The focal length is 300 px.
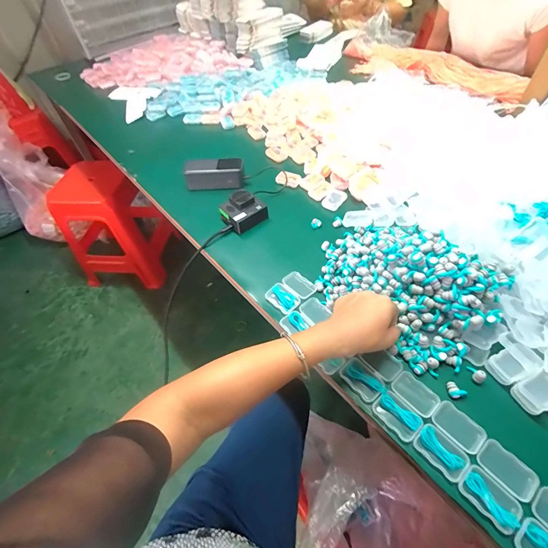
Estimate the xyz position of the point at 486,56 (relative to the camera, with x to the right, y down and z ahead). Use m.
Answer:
(0.722, -0.741, 1.020)

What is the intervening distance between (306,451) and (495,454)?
46.0 centimetres

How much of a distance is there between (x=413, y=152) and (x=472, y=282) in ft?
1.292

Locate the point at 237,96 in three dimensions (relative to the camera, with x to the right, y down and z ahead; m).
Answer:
(-0.111, -0.542, 0.913)

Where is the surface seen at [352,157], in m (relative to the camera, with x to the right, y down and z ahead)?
(0.176, -0.261, 0.671)

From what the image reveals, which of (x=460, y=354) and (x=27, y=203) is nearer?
(x=460, y=354)

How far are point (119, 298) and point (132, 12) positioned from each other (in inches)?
54.10

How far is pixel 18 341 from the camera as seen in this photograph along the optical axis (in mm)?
1413

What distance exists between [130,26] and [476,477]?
2.098m

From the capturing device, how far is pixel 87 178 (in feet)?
4.222

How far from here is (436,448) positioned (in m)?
0.349

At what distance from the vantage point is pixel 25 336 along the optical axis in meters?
1.418

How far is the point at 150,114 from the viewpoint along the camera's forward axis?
3.145 ft

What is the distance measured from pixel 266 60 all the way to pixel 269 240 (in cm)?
88.1

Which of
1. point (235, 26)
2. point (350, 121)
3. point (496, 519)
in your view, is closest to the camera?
point (496, 519)

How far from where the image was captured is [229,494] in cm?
47.8

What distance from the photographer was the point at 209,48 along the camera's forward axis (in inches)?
43.90

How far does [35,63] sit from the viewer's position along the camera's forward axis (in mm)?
1851

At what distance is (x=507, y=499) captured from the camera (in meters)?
0.320

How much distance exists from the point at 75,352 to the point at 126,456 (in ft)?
4.423

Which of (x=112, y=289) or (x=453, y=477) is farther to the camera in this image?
(x=112, y=289)

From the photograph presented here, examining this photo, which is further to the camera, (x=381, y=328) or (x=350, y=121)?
(x=350, y=121)

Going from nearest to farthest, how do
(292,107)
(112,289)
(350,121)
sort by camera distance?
1. (350,121)
2. (292,107)
3. (112,289)
